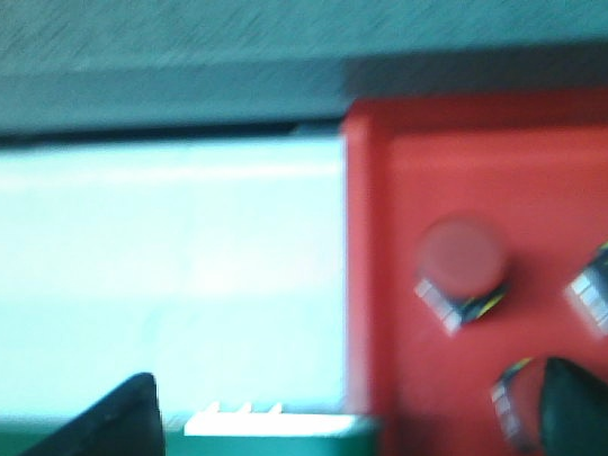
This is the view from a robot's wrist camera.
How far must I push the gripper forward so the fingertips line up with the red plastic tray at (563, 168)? about 0.211 metres
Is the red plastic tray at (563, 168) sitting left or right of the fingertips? right
